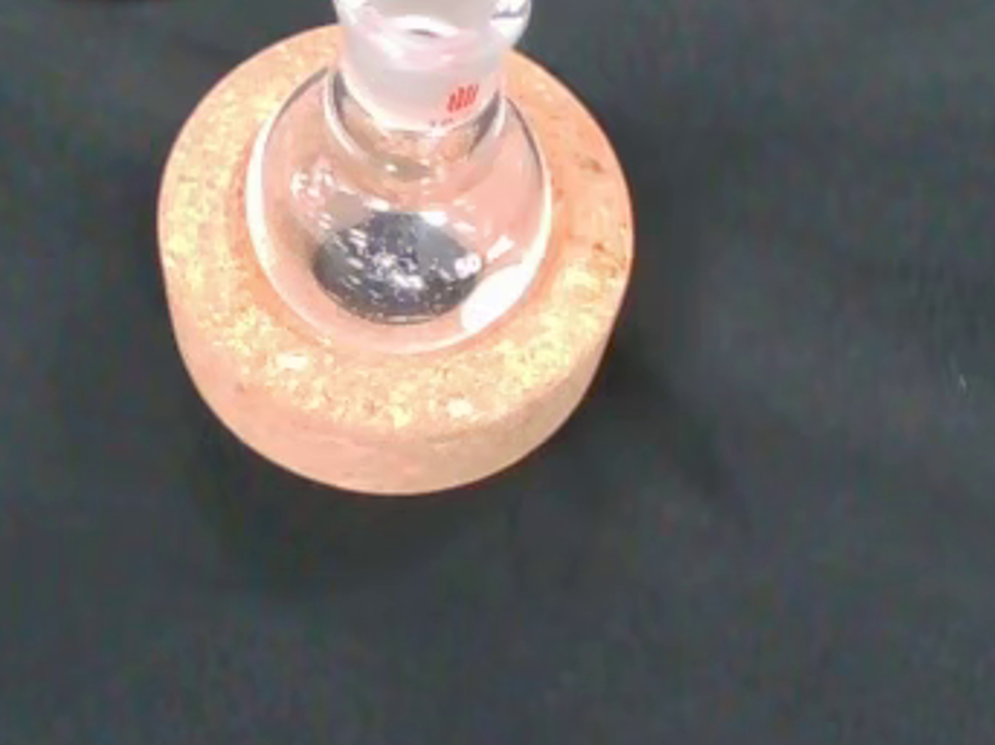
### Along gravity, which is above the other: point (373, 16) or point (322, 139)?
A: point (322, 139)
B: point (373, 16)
B

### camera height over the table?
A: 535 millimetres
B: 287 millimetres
B

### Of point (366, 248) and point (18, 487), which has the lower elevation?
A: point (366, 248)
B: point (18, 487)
B

